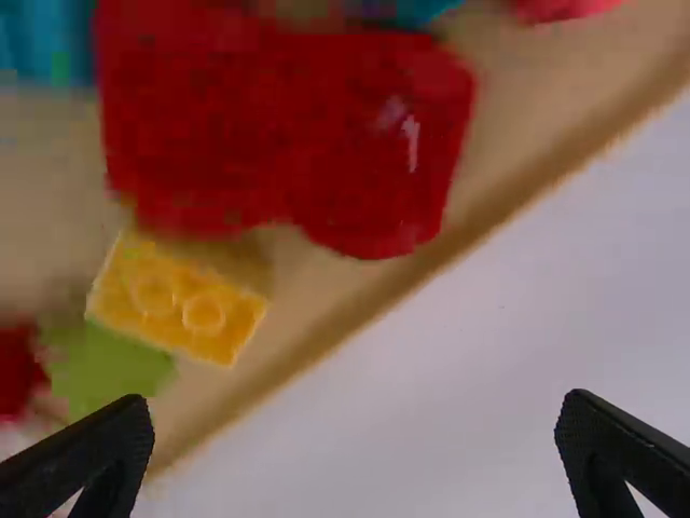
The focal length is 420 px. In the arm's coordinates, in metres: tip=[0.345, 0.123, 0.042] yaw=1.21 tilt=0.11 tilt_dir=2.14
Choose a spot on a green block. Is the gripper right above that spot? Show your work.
Green block: at (102, 370)
Where the gripper would land: (344, 292)
Offset right in the image ≈ -0.081 m
Offset up in the image ≈ -0.015 m
Image right, in the arm's axes = (cos(yaw), sin(yaw)) = (cos(1.21), sin(1.21)) = (0.353, 0.936)
Image up, in the arm's axes = (-sin(yaw), cos(yaw)) = (-0.936, 0.353)
Move = offset right × image right + offset up × image up = -0.081 × (0.353, 0.936) + (-0.015) × (-0.936, 0.353) = (-0.015, -0.081) m
Goal = tip + move = (0.345, 0.123) + (-0.015, -0.081) = (0.330, 0.042) m
Length of the move = √((-0.015)² + (-0.081)²) = 0.082 m
Lined up (within 0.02 m)? 0.082 ≥ 0.02, so no
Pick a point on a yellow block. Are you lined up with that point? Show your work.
Yellow block: at (178, 301)
Where the gripper would land: (344, 292)
Offset right in the image ≈ -0.053 m
Offset up in the image ≈ 0.008 m, ignoring height (the point only appears below the landing spot because of the viewpoint)
Image right, in the arm's axes = (cos(yaw), sin(yaw)) = (cos(1.21), sin(1.21)) = (0.353, 0.936)
Image up, in the arm's axes = (-sin(yaw), cos(yaw)) = (-0.936, 0.353)
Move = offset right × image right + offset up × image up = -0.053 × (0.353, 0.936) + 0.008 × (-0.936, 0.353) = (-0.026, -0.047) m
Goal = tip + move = (0.345, 0.123) + (-0.026, -0.047) = (0.319, 0.076) m
Length of the move = √((-0.026)² + (-0.047)²) = 0.054 m
Lined up (within 0.02 m)? 0.054 ≥ 0.02, so no
